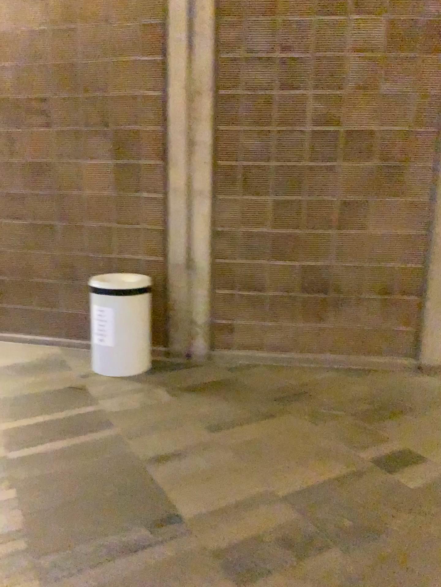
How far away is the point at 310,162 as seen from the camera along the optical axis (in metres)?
3.74

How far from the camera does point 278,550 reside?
190 cm

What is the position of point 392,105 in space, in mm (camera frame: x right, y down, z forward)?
(1278, -1342, 3615)

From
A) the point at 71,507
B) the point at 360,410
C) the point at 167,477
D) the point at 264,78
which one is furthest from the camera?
the point at 264,78

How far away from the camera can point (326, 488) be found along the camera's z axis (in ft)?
7.53

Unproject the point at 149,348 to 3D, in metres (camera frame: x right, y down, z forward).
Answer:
(-0.57, 0.50, 3.99)

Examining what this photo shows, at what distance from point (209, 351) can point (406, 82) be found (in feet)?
8.33

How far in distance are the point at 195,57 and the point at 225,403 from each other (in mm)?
2514

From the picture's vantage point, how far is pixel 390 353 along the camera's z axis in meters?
3.97

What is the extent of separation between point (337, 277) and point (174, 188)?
4.82 ft

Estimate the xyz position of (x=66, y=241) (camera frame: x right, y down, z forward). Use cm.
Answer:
(-128, -39, 409)

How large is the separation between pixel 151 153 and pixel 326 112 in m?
1.36

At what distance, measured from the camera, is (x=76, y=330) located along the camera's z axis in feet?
14.0

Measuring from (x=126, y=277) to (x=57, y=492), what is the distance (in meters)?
1.86

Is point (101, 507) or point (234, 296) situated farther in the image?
point (234, 296)

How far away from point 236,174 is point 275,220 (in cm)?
47

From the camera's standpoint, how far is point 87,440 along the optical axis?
8.81 feet

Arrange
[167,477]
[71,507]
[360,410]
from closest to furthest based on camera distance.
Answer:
[71,507] < [167,477] < [360,410]

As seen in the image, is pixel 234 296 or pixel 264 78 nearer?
pixel 264 78

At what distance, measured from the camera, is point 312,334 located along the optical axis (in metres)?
4.00

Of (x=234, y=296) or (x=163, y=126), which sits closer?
(x=163, y=126)

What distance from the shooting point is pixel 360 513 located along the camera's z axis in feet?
6.95

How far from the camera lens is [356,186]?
3752 mm
